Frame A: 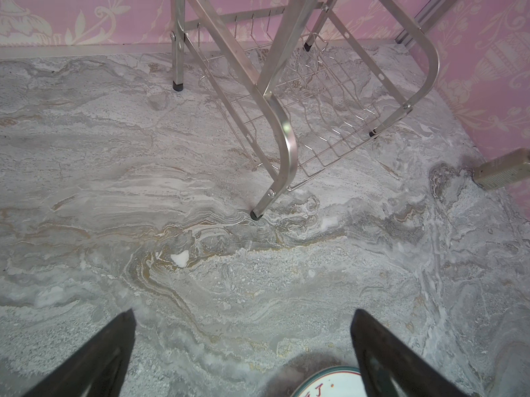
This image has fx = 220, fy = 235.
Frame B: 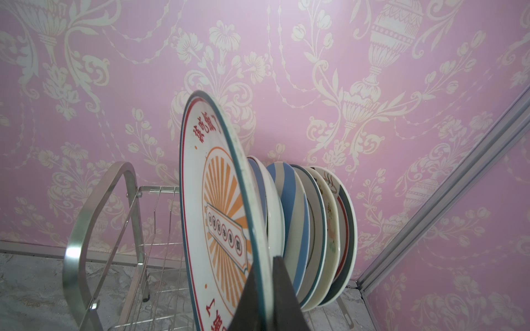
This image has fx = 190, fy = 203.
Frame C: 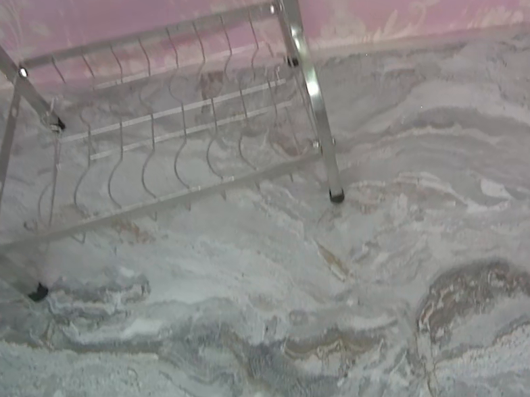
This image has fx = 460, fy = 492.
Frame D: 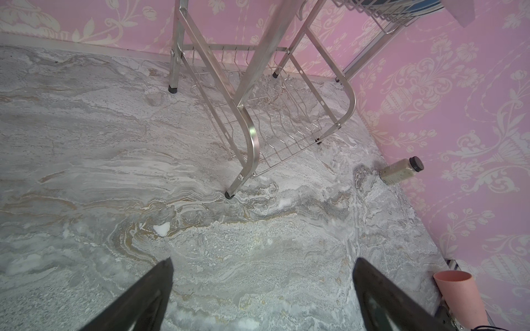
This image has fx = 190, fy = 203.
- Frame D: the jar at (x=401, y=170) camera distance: 56cm
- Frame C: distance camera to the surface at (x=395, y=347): 39cm
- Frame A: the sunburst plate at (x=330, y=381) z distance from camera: 27cm
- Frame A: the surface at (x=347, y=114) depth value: 47cm
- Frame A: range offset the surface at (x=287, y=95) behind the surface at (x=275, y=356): 16cm
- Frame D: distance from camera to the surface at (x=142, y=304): 7cm
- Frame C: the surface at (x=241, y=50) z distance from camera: 65cm
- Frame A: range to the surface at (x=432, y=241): 43cm
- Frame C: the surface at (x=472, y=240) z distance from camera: 42cm
